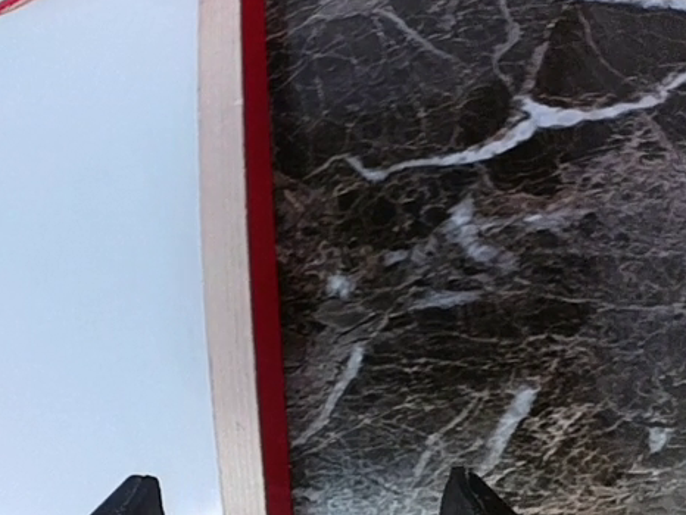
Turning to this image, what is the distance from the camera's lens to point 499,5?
0.14m

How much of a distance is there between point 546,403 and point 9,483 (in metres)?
0.24

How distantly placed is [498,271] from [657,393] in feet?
0.20

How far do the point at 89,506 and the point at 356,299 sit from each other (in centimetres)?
14.8

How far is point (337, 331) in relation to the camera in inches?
6.14

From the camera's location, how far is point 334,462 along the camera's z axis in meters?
0.15

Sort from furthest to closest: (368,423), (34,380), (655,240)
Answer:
(34,380) → (368,423) → (655,240)

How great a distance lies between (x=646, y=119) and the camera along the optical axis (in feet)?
0.42

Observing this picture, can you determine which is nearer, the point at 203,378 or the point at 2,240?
the point at 203,378

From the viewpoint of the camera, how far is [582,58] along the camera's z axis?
0.14 m

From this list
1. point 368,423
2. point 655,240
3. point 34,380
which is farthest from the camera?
point 34,380

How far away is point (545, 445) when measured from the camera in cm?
13.6

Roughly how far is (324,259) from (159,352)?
0.07 meters

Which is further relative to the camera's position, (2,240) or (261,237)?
(2,240)

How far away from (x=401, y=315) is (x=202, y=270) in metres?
0.07

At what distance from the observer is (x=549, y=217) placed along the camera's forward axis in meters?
0.14

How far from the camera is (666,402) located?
0.13m

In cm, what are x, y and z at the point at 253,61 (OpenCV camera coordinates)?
(-2.8, -6.4, 15.5)

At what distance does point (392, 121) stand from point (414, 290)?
52 millimetres

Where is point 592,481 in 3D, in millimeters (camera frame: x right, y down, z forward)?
(77, 68, 131)

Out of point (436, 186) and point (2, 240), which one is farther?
point (2, 240)

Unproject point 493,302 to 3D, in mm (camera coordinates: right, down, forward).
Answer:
(44, 13, 143)

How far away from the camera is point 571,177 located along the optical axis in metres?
0.14
